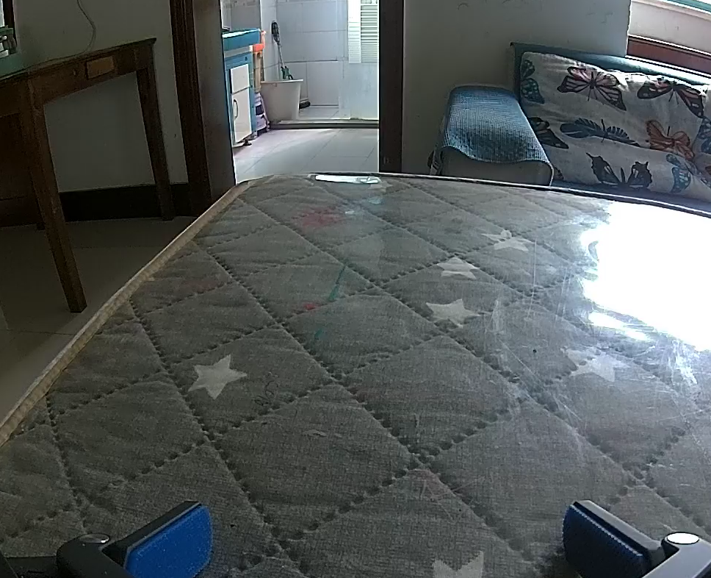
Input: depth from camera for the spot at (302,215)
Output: The camera is 296 mm from the spot at (302,215).
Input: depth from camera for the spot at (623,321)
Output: The camera is 190 mm from the spot at (623,321).
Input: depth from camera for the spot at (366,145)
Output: The camera is 1781 mm from the spot at (366,145).
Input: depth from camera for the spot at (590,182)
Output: The camera is 975 mm from the spot at (590,182).
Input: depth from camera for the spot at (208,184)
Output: The camera is 1256 mm from the spot at (208,184).
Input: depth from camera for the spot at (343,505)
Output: The camera is 124 mm from the spot at (343,505).
